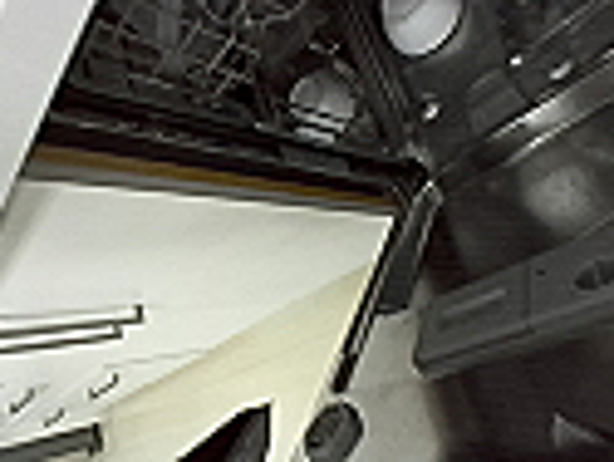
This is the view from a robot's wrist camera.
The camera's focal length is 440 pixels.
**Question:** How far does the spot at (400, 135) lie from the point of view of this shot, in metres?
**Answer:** 0.856

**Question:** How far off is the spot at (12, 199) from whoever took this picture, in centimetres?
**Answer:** 40.8

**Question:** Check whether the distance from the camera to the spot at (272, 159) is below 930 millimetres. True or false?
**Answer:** True.

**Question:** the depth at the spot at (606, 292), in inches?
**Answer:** 10.0

